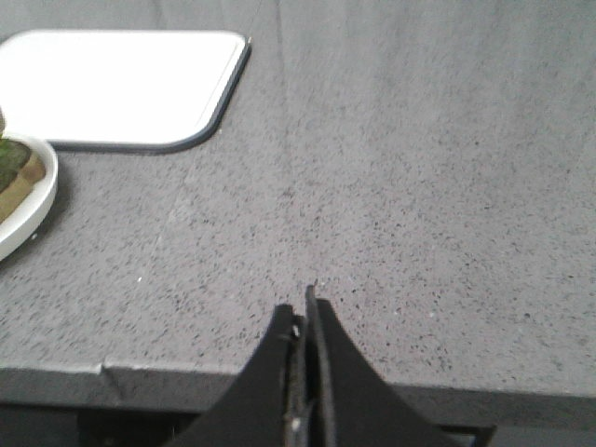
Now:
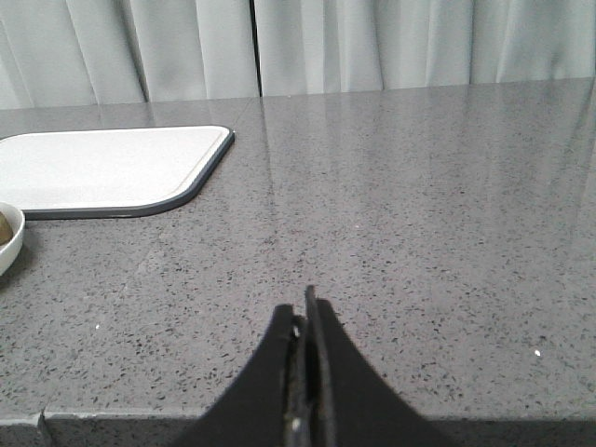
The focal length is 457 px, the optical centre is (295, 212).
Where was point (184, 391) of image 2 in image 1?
[220, 349]
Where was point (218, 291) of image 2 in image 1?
[243, 249]
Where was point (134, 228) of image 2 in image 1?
[159, 168]
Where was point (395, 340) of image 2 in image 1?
[399, 310]
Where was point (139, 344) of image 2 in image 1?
[177, 300]
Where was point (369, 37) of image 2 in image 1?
out of view
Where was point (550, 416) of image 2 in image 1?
[522, 390]
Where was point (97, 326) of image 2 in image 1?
[139, 279]
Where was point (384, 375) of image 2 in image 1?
[387, 344]
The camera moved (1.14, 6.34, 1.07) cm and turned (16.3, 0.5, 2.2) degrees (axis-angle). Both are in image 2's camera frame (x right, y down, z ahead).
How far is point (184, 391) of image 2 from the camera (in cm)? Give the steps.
In image 1: (220, 349)
Lens distortion: small
Corrected for the turn = (220, 349) rotated by (-16.3, -0.5, -2.2) degrees = (214, 512)
Disparity in y = 512 − 391 = 121 px
Pixels from centre = 512 − 212 = 300 px
Depth = (focal length × move down − pixels from centre × move ahead) ÷ disparity = (457 × 6.34 − 300 × 1.07) ÷ 121 = (2897.38 − 321) ÷ 121 = 2576.38 ÷ 121 = 21.3 cm
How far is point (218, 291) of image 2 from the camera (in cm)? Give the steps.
In image 1: (243, 249)
Lens distortion: small
Corrected for the turn = (243, 249) rotated by (-16.3, -0.5, -2.2) degrees = (239, 389)
Disparity in y = 389 − 291 = 98 px
Pixels from centre = 389 − 212 = 177 px
Depth = (focal length × move down − pixels from centre × move ahead) ÷ disparity = (457 × 6.34 − 177 × 1.07) ÷ 98 = (2897.38 − 189.39) ÷ 98 = 2707.99 ÷ 98 = 27.6 cm
